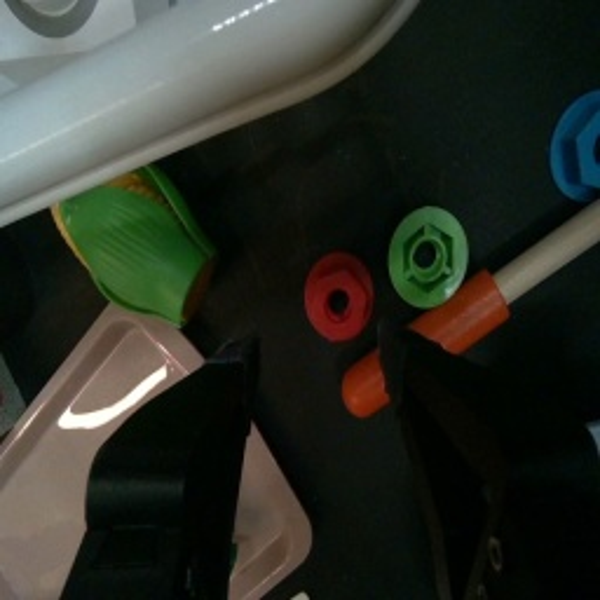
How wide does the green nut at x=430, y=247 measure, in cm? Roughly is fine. Approx. 3 centimeters
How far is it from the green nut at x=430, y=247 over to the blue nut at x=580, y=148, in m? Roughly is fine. Approx. 0.07 meters
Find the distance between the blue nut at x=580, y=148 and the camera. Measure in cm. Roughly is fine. Approx. 15 centimeters
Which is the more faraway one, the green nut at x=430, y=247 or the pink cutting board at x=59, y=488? The pink cutting board
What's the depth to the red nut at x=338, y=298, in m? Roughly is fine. Approx. 0.18 meters
